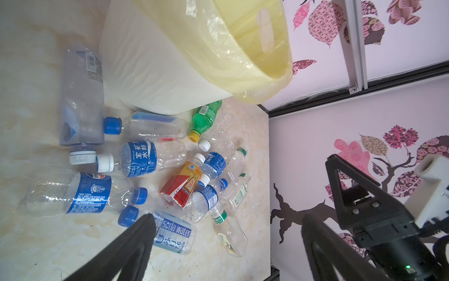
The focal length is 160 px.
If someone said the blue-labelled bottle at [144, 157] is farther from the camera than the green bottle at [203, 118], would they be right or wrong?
wrong
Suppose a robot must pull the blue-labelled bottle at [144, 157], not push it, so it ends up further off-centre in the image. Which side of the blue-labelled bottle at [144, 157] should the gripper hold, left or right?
left
